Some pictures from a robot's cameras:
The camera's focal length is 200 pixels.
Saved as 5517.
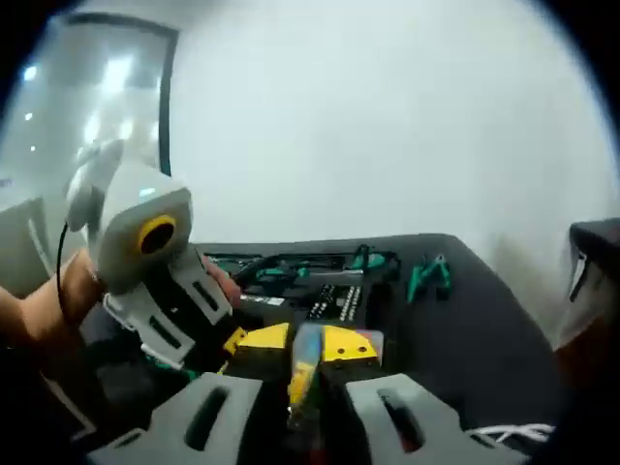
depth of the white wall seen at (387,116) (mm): 519
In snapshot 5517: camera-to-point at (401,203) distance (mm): 576
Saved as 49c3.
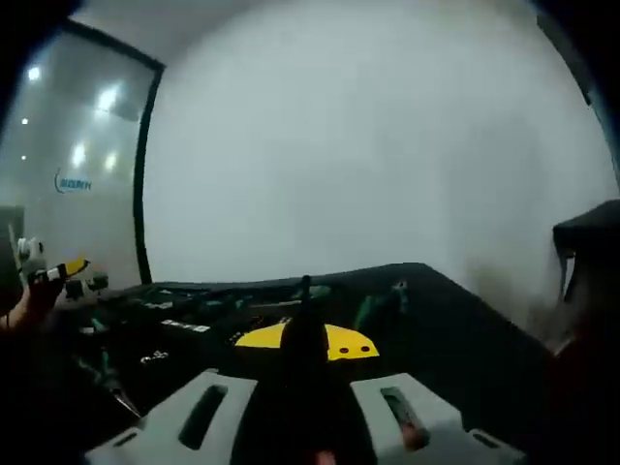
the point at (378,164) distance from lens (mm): 559
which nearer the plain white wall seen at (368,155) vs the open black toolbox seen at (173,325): open black toolbox
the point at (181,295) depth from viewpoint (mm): 386
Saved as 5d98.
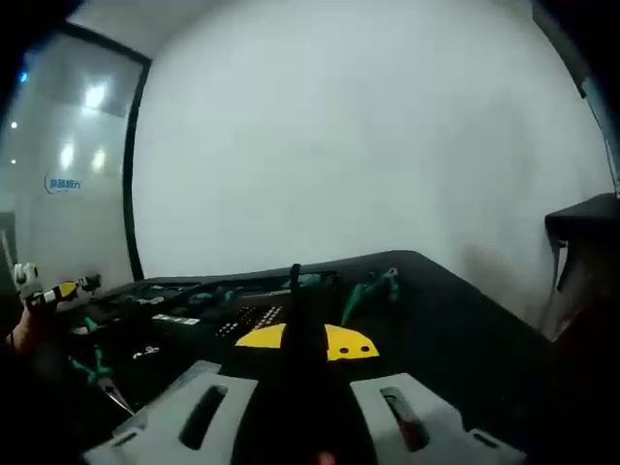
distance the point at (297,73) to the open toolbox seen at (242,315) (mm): 753
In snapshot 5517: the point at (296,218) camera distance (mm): 717
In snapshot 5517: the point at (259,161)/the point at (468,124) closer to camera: point at (468,124)
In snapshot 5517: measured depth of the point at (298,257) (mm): 459
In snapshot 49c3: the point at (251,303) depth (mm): 311
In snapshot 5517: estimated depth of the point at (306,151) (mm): 644
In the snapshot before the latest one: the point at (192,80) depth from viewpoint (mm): 772
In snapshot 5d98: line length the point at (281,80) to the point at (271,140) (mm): 249
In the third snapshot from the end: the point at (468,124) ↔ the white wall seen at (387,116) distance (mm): 270
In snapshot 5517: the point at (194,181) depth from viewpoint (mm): 868
